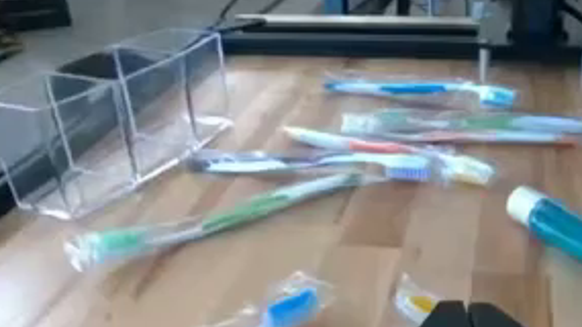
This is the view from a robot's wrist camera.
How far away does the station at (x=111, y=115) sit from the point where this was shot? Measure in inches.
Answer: 19.6
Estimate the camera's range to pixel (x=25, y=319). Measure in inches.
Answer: 14.4
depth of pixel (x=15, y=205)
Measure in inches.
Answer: 19.0
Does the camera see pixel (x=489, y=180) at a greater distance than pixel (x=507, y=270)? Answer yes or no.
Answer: yes
